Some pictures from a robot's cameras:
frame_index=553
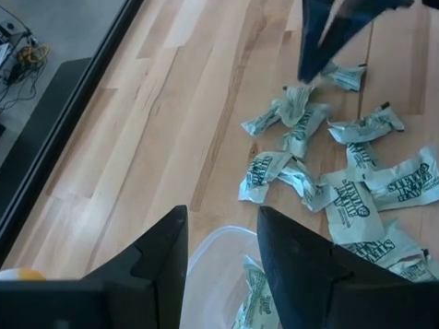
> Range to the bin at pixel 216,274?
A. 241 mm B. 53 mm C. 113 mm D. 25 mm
A
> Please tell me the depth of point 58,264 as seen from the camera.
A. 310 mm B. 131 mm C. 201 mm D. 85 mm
A
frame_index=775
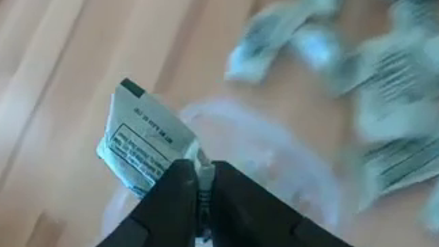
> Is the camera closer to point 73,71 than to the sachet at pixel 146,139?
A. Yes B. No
B
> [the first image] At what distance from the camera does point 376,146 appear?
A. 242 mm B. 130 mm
A
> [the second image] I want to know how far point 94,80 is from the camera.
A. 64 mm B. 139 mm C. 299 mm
C
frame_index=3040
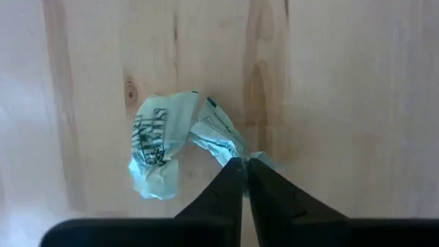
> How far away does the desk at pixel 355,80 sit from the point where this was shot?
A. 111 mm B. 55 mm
A
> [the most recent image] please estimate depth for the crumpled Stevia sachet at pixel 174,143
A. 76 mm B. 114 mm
B
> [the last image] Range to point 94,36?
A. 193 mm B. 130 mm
B
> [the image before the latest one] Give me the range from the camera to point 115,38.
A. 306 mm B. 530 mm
A
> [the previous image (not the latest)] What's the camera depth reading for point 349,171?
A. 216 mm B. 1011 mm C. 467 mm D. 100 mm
A
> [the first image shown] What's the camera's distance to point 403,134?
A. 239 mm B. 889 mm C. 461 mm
A
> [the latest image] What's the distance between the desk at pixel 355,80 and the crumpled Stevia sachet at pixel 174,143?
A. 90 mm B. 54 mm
A
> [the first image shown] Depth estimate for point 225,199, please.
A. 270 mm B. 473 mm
A
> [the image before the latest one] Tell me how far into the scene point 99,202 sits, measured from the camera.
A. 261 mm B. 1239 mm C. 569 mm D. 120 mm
A
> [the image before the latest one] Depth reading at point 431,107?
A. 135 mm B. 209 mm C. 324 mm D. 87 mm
B
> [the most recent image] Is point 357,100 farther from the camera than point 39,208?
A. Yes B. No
B
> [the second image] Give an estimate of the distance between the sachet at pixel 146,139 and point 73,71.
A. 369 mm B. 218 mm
B
